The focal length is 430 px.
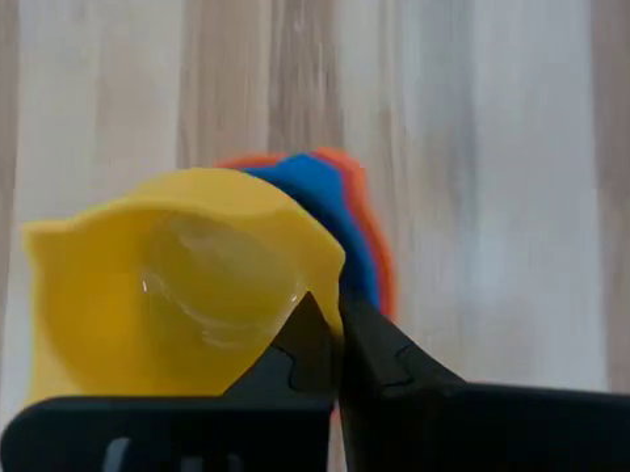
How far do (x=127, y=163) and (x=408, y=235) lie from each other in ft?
0.433

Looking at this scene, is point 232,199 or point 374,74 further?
point 374,74

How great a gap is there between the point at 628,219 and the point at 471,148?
6.2 cm

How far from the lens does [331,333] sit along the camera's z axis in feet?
0.276

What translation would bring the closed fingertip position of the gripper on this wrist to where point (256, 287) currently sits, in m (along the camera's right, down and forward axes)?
(-0.017, -0.005, 0.009)

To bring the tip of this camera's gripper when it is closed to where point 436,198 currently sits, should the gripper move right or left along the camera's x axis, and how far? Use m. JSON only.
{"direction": "right", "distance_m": 0.048}

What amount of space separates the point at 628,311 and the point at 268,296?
0.136m

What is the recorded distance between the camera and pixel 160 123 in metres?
0.194

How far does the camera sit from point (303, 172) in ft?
0.424

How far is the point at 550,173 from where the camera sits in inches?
6.87

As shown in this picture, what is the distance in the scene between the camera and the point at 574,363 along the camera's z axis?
164 mm

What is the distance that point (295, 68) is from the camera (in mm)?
190

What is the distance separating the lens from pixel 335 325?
0.086 m

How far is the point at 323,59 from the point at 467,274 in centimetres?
11.1

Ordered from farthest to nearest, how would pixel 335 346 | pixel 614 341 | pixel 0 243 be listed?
pixel 0 243
pixel 614 341
pixel 335 346

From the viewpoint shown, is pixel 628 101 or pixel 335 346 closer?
pixel 335 346

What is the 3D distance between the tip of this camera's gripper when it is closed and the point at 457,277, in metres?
0.084

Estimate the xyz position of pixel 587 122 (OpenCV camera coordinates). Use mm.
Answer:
(106, -44, 175)

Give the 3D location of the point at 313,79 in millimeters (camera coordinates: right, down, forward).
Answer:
(-1, -70, 189)

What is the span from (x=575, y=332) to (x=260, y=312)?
0.122 metres

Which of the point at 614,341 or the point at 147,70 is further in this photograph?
the point at 147,70

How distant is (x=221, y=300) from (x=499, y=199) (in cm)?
11.8

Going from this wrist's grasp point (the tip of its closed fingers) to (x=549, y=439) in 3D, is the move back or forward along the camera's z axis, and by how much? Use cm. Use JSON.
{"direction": "back", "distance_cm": 7.4}

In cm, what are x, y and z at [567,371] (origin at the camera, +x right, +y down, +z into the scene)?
(9.3, 5.0, 16.4)

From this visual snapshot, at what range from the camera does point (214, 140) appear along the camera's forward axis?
7.50 inches

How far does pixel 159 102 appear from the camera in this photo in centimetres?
19.5

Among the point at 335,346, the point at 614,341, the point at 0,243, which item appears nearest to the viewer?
the point at 335,346
